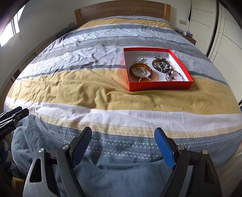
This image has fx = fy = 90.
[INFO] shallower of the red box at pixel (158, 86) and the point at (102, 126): point at (102, 126)
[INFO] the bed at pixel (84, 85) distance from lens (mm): 264
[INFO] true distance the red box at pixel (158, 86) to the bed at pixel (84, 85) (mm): 215
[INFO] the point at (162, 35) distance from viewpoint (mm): 618
